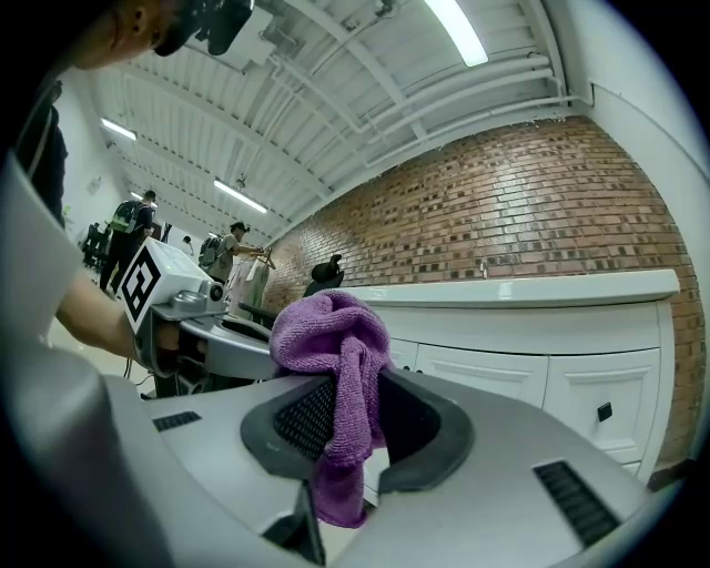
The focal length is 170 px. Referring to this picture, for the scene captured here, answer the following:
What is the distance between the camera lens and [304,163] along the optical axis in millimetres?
2244

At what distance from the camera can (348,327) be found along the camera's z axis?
0.103 meters

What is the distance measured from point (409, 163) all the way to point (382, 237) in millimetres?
939

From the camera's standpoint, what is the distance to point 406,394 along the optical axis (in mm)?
73

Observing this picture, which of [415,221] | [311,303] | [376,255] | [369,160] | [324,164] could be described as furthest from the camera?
[324,164]

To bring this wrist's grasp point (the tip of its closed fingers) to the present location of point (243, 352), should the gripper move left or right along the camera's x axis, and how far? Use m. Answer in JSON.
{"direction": "left", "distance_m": 0.081}

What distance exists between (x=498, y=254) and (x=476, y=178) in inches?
25.13

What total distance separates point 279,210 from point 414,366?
4.134m

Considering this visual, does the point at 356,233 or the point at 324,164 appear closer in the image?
the point at 356,233

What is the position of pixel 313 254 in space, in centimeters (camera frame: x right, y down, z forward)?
(-56.7, -39.2, 211.0)

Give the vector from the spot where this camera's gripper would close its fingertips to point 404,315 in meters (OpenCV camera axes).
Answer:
(0.138, 0.032, 0.349)

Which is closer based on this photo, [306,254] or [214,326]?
[214,326]

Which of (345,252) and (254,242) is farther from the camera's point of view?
(254,242)

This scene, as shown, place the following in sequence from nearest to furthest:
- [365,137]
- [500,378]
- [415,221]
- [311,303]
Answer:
[311,303]
[500,378]
[415,221]
[365,137]

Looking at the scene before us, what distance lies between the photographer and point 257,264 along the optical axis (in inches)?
88.93

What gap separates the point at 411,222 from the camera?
1183 mm

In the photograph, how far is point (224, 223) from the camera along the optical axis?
4.284 m

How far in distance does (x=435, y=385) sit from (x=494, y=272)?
89.6 cm

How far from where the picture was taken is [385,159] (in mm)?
1650

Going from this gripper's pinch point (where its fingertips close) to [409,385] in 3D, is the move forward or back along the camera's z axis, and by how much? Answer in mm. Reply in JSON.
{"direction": "back", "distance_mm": 30}

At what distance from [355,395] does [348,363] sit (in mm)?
18

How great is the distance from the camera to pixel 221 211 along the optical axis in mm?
3756

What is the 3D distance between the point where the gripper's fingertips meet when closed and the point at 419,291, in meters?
0.341

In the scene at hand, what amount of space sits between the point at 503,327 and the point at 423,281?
687mm

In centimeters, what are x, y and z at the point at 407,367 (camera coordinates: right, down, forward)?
(12.7, 20.9, 39.0)

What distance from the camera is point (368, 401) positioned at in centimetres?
9.0

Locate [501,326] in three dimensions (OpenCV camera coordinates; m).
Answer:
(0.303, 0.088, 0.283)
